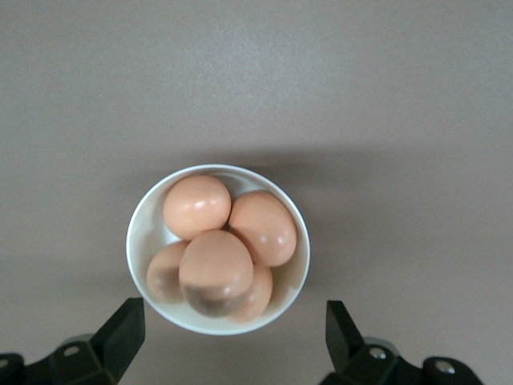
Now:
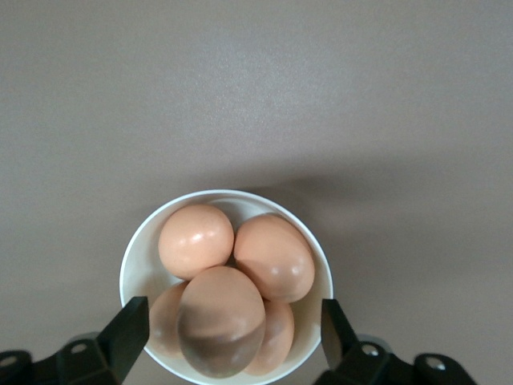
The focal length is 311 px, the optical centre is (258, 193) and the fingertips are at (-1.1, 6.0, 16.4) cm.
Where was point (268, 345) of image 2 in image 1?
[250, 299]
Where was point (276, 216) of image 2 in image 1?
[269, 194]
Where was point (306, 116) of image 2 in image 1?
[304, 110]
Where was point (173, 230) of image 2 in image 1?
[178, 196]
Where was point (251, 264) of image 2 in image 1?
[244, 231]
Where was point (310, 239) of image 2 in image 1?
[296, 216]
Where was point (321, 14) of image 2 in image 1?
[329, 21]
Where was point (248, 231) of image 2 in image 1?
[244, 203]
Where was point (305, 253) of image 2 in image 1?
[290, 226]
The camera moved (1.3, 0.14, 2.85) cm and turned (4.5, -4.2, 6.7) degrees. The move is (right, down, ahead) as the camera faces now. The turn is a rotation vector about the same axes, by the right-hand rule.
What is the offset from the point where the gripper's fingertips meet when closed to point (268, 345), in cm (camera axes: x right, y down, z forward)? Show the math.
Match in image 1: (250, 299)
Lens distortion: small
Corrected for the turn = (250, 299) rotated by (-4.5, 4.2, -6.7) degrees = (287, 326)
Disparity in x = 287 - 268 = 19 px
Pixels from centre = 287 - 258 = 29 px
Depth = (focal length × move right - pixels from centre × move ahead) / disparity = (311 × 1.3 - 29 × 2.85) / 19 = (404.3 - 82.65) / 19 = 321.65 / 19 = 16.9 cm
Right of the camera = (x - centre x) × depth / focal length = (268 - 258) × 16.9 / 311 = 0.5 cm
Down from the camera = (y - centre y) × depth / focal length = (345 - 193) × 16.9 / 311 = 8.3 cm
From the fingertips = (right, down, depth) - fingertips = (0.5, 8.3, 16.9) - (-1.1, 6.0, 16.4) = (1.6, 2.3, 0.5) cm
Between the fingers? no
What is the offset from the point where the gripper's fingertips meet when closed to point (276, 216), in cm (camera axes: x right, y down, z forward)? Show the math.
Match in image 1: (269, 194)
Lens distortion: small
Corrected for the turn = (269, 194) rotated by (-4.5, 4.2, -6.7) degrees = (293, 216)
Disparity in x = 293 - 276 = 17 px
Pixels from centre = 293 - 258 = 35 px
Depth = (focal length × move right - pixels from centre × move ahead) / disparity = (311 × 1.3 - 35 × 2.85) / 17 = (404.3 - 99.75) / 17 = 304.55 / 17 = 17.9 cm
Right of the camera = (x - centre x) × depth / focal length = (276 - 258) × 17.9 / 311 = 1.0 cm
Down from the camera = (y - centre y) × depth / focal length = (216 - 193) × 17.9 / 311 = 1.3 cm
From the fingertips = (right, down, depth) - fingertips = (1.0, 1.3, 17.9) - (-1.1, 6.0, 16.4) = (2.1, -4.7, 1.5) cm
Between the fingers? no
